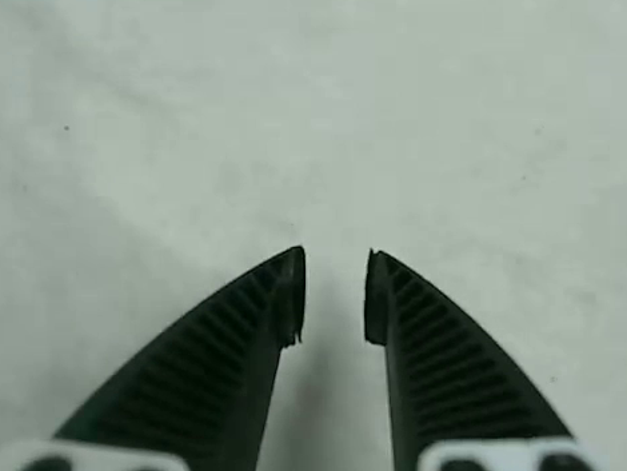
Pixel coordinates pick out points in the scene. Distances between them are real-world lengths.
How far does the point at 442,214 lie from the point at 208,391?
77 millimetres

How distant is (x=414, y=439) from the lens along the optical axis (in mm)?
87

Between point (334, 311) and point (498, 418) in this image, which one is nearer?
point (498, 418)

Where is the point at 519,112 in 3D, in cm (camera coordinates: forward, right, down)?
(14.9, 5.2, -3.1)

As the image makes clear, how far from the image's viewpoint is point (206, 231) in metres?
0.158

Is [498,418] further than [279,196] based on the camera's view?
No

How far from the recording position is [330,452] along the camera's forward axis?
148mm

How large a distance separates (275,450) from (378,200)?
0.217ft

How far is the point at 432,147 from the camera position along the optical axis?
152 mm

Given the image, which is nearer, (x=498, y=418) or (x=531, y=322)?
(x=498, y=418)

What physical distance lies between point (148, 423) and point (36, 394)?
0.280 feet

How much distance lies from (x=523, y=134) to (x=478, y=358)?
7.2 cm

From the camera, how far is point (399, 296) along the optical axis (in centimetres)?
11.9

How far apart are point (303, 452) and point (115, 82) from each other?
10.9 cm

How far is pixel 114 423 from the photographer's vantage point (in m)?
0.089

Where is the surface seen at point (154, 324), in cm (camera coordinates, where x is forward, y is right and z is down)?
(15.7, -4.1, 2.3)

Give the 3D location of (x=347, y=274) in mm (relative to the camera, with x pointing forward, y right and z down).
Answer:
(151, 9, 10)

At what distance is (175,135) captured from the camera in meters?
0.162

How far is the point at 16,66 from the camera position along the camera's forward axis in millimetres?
169

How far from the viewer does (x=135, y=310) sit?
0.521 ft

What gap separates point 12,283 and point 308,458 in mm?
90
